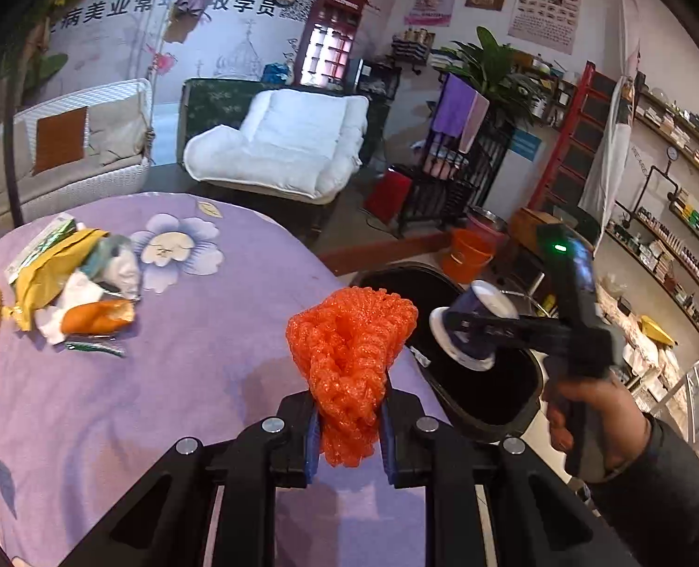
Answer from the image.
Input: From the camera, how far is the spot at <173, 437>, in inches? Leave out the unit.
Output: 5.7
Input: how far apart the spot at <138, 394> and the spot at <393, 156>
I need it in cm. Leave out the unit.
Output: 296.5
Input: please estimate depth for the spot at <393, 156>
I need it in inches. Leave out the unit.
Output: 106.8
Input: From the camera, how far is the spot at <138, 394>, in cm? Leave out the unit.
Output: 16.2
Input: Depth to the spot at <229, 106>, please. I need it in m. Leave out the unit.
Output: 1.688
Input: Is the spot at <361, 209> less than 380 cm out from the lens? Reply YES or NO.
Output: YES.
